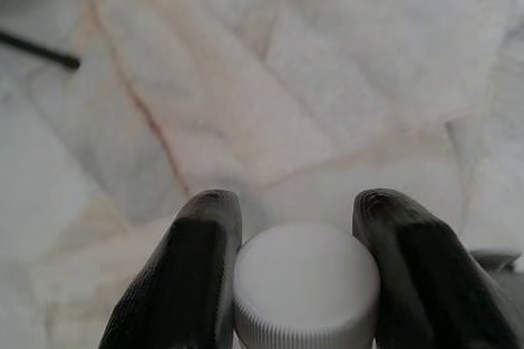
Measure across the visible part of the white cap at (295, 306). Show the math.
Actual size ≈ 2.4 cm
Endpoints: (235, 306), (377, 306)
Size in pixels = 377 - 235 = 142 px
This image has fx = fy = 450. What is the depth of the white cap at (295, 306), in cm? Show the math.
Depth = focal length × actual size / size in pixels = 450 × 2.4 / 142 = 7.6 cm
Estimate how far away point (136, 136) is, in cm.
69.7
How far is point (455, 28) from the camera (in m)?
0.651
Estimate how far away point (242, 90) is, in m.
0.677
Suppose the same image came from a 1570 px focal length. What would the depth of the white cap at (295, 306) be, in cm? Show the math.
Depth = focal length × actual size / size in pixels = 1570 × 2.4 / 142 = 26.5 cm
